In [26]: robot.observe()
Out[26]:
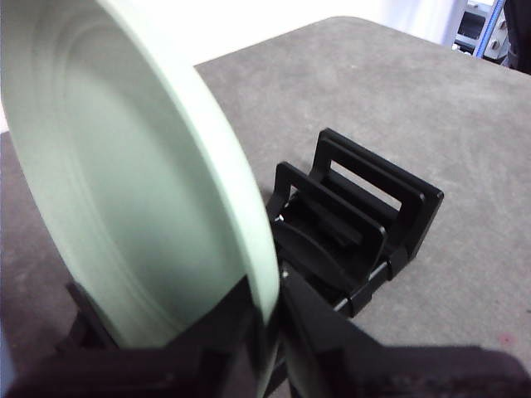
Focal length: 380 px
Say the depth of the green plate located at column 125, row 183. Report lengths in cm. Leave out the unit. 17.3
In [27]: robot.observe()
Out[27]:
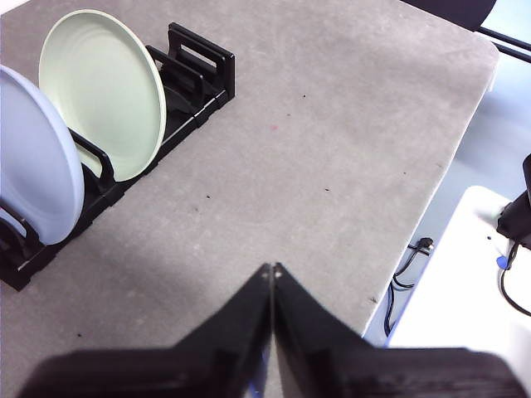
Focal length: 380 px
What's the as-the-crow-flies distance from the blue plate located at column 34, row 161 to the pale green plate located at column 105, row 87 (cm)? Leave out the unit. 12.7
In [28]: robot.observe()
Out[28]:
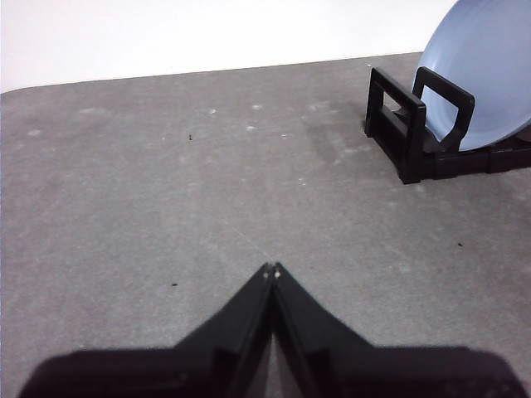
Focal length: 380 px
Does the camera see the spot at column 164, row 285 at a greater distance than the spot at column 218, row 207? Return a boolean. False
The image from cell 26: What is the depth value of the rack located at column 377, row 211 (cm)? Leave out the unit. 31.9
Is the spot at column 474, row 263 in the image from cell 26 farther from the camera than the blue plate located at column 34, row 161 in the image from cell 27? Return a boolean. False
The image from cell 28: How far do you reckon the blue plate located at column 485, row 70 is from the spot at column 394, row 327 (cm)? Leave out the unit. 29.3
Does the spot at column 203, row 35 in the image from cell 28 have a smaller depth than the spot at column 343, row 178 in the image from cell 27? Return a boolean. False
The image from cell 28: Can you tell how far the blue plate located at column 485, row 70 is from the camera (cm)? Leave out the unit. 38.3
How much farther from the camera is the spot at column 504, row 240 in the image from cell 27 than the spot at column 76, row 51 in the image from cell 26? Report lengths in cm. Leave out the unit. 35.5
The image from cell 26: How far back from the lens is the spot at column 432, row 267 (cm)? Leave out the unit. 32.7
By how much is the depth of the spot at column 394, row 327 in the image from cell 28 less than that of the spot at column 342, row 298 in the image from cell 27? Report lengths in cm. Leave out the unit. 21.2
